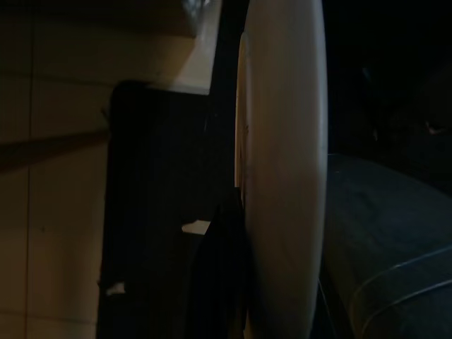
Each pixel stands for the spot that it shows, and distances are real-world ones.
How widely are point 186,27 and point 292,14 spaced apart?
505 millimetres

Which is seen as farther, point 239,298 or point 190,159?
point 190,159

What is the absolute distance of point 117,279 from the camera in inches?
24.26

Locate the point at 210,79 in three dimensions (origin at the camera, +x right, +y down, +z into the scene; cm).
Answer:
(-3.5, -17.1, 54.9)

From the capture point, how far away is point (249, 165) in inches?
3.06

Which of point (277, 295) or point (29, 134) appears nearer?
point (277, 295)

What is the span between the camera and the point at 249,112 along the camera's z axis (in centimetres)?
7.9

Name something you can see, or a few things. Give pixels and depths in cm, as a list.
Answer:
- plate (282, 177): 6.3 cm

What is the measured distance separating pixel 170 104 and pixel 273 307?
535mm

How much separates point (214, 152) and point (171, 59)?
19.7cm

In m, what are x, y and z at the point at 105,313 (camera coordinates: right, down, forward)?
(-0.276, 0.324, 0.633)

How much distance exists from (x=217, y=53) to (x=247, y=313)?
0.54 m

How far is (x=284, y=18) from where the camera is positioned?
2.55 inches

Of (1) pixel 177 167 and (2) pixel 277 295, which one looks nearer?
(2) pixel 277 295

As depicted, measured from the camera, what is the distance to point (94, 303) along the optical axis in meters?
0.64

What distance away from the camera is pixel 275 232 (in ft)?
0.21

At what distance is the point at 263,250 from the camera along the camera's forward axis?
67 mm

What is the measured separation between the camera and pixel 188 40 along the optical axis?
54.4 centimetres
